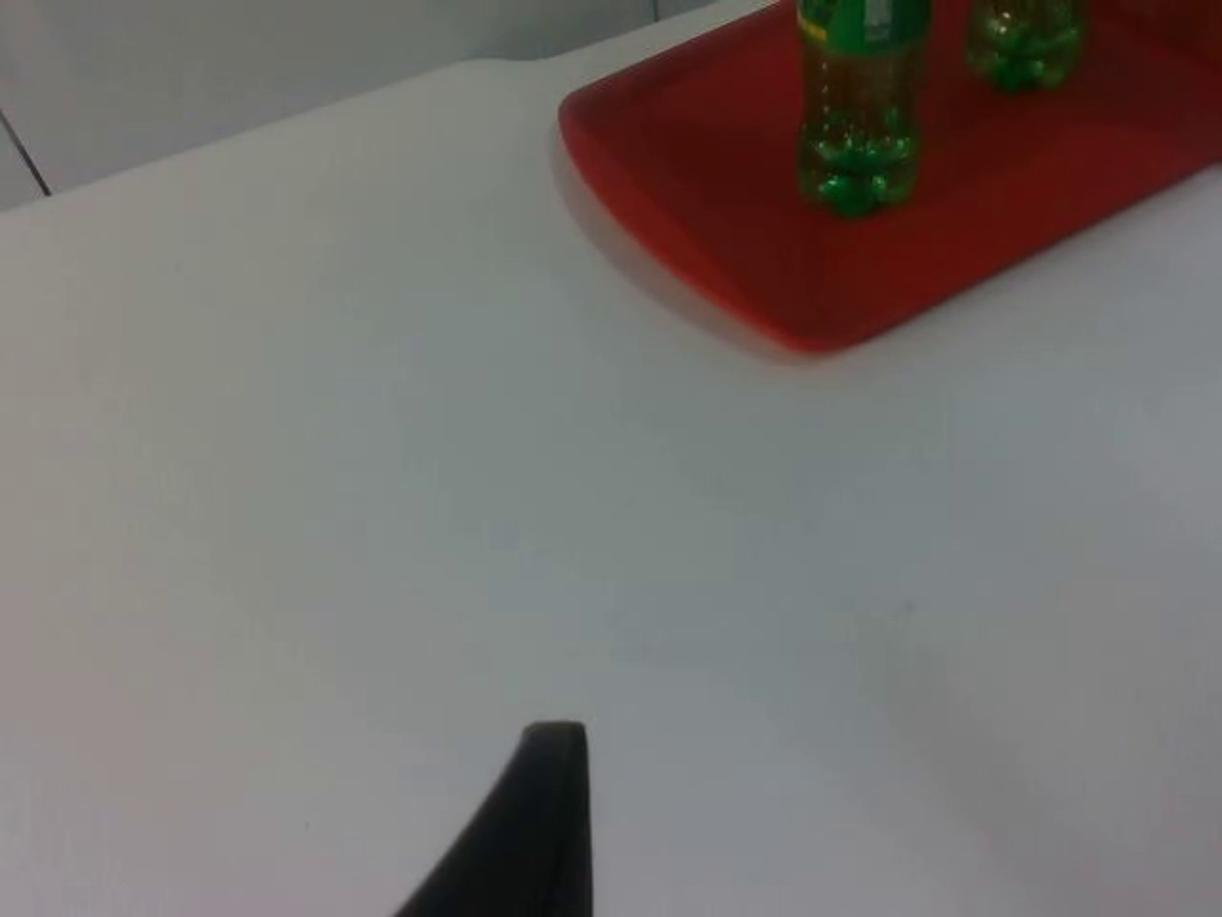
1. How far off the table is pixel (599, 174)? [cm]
~2.0 centimeters
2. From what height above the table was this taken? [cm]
~39.5 centimeters
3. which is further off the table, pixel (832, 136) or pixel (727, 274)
Pixel (832, 136)
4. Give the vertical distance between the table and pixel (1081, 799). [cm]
~0.0 centimeters
